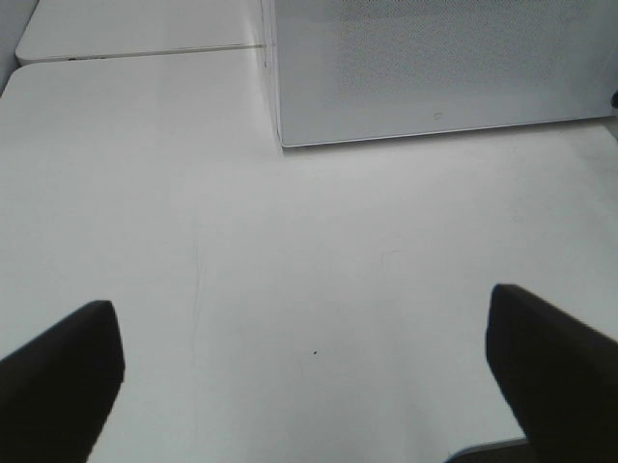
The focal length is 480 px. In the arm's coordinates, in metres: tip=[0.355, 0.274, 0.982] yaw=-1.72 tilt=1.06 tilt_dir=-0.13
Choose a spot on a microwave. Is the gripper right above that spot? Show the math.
Microwave: pixel (435, 58)
Where the gripper would land: below the image
Gap right in the image ≈ 0.125 m
Gap up in the image ≈ 0.364 m
Image right, in the arm's axes = (cos(yaw), sin(yaw)) = (cos(-1.72), sin(-1.72)) = (-0.149, -0.989)
Image up, in the arm's axes = (-sin(yaw), cos(yaw)) = (0.989, -0.149)
Move = gap right · image right + gap up · image up = 0.125 · (-0.149, -0.989) + 0.364 · (0.989, -0.149) = (0.341, -0.178) m
New position = tip + move = (0.355, 0.274) + (0.341, -0.178) = (0.696, 0.096) m
Length of the move = √(0.341² + (-0.178)²) = 0.385 m
Lined up (within 0.02 m)? 0.385 ≥ 0.02, so no
